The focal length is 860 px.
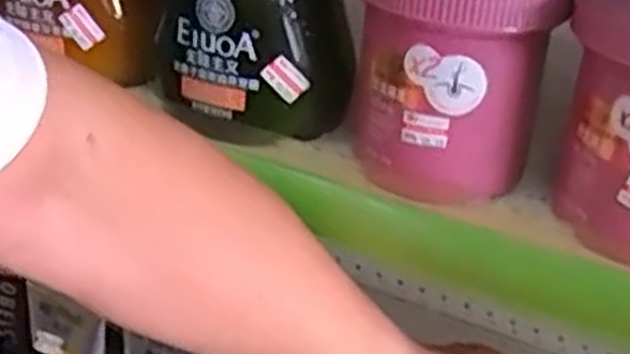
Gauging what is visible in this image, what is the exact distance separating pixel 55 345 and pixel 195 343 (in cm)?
30.7

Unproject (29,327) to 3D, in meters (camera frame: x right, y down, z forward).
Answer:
(-0.212, 0.113, 0.671)

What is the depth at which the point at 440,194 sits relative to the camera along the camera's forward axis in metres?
0.436

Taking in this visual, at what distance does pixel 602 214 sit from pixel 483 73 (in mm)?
88

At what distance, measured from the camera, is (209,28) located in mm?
454

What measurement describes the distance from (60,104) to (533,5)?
8.18 inches

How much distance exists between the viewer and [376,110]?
1.429 ft

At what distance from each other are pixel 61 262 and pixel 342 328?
138 mm

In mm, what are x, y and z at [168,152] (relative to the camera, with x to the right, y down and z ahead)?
(-57, -10, 345)

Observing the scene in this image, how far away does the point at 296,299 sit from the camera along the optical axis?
395mm

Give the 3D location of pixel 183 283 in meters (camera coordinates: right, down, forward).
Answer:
(-0.054, 0.045, 0.367)

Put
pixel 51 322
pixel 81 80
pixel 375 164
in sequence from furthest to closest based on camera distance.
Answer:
pixel 51 322 > pixel 375 164 > pixel 81 80

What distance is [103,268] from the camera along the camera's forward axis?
350 millimetres

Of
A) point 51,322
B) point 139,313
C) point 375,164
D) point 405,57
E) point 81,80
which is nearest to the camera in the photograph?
point 81,80

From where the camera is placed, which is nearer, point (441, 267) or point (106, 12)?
point (441, 267)

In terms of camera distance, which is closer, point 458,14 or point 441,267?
point 458,14

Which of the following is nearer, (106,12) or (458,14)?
(458,14)

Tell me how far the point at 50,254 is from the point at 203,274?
0.061m

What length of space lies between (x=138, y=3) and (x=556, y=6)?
0.256m

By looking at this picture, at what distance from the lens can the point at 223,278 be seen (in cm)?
37.1

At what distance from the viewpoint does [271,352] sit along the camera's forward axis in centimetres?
40.5

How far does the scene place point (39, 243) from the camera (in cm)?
33.8

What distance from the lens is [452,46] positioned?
0.394m
